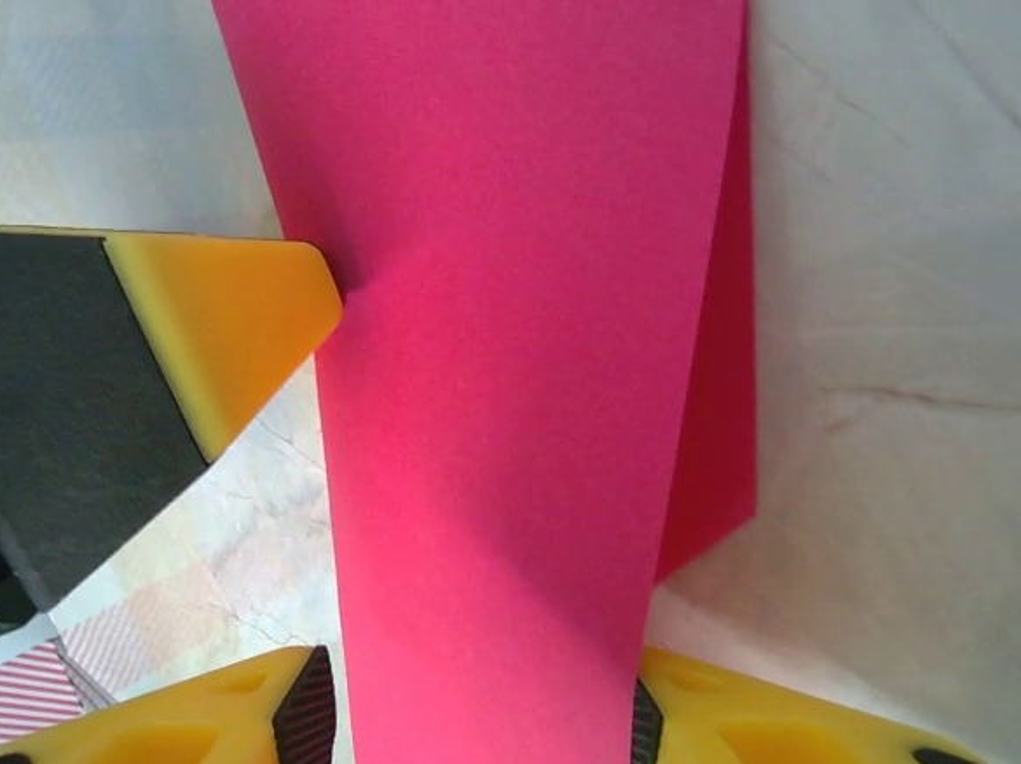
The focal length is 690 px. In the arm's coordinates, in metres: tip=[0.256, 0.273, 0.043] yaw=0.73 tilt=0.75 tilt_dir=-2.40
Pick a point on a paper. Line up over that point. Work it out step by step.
Paper: pixel (500, 170)
Where the gripper would land: (587, 575)
Error right in the image ≈ -0.020 m
Error up in the image ≈ 0.061 m
Image right, in the arm's axes = (cos(yaw), sin(yaw)) = (cos(0.73), sin(0.73)) = (0.745, 0.667)
Image up, in the arm's axes = (-sin(yaw), cos(yaw)) = (-0.667, 0.745)
Move = error right · image right + error up · image up = -0.020 · (0.745, 0.667) + 0.061 · (-0.667, 0.745) = (-0.056, 0.032) m
Goal = tip + move = (0.256, 0.273) + (-0.056, 0.032) = (0.200, 0.305) m
Length of the move = √((-0.056)² + 0.032²) = 0.064 m
Already lined up (within 0.02 m)? 0.064 ≥ 0.02, so no
